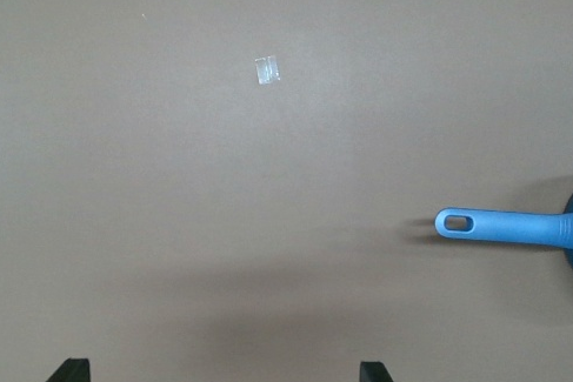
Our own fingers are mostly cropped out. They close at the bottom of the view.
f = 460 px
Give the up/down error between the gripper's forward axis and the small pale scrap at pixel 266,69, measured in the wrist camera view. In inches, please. It's 7.0 in up.
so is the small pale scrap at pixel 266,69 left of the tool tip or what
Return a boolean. False
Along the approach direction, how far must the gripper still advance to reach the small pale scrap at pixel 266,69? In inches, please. 15.0 in along the approach axis.
